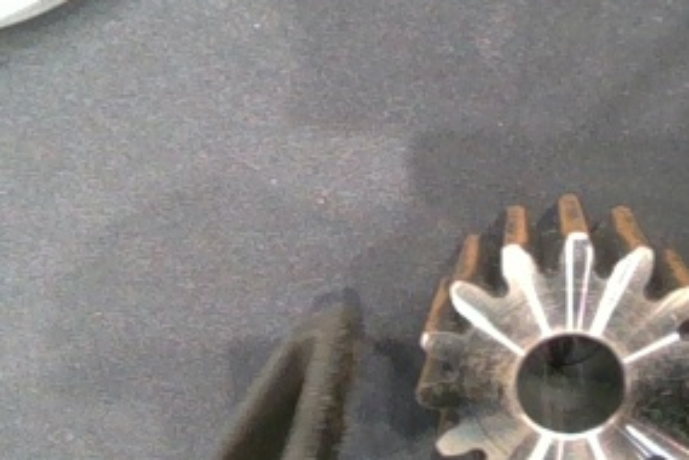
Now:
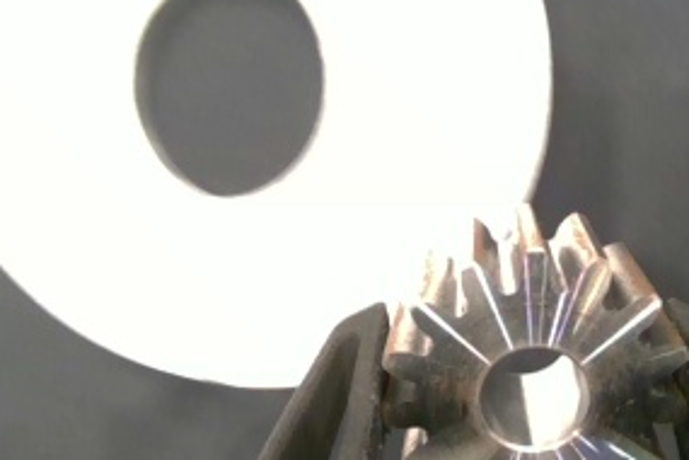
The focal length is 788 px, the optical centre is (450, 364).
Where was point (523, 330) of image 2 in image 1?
moved
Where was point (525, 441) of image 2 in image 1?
moved
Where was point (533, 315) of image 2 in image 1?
moved
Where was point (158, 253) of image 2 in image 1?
out of view
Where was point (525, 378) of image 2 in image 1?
moved
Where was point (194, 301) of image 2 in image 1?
out of view
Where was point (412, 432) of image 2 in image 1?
on the gripper
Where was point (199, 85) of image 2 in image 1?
out of view
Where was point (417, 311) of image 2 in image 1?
moved
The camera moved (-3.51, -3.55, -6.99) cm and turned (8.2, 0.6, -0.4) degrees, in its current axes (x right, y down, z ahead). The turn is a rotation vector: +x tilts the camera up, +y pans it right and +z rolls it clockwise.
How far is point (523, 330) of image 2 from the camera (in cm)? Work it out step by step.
Match in image 1: it moved, so can't triangulate
Estimated depth: about 10.5 cm
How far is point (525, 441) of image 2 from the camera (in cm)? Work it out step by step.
Match in image 1: it moved, so can't triangulate
Estimated depth: about 11.0 cm
